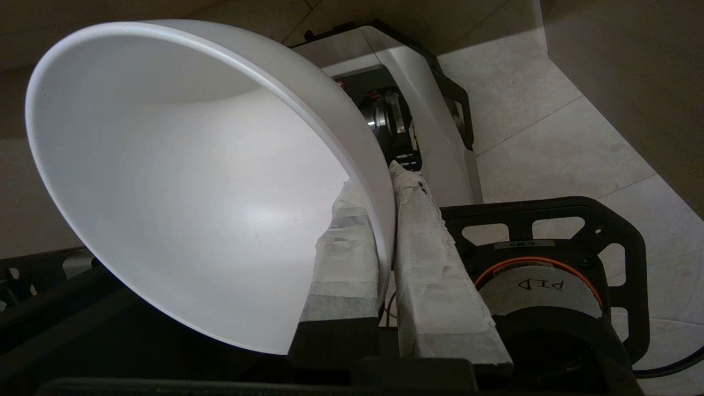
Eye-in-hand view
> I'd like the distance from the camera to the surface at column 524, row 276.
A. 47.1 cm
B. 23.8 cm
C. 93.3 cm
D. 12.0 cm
B
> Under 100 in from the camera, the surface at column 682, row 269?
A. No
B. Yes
B
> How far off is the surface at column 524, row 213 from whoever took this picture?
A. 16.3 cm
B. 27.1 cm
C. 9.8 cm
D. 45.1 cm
B
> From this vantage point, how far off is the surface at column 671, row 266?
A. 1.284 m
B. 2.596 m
A
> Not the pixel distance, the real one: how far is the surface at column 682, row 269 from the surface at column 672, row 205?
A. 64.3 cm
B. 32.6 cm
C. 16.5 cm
B
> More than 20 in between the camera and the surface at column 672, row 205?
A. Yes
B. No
A
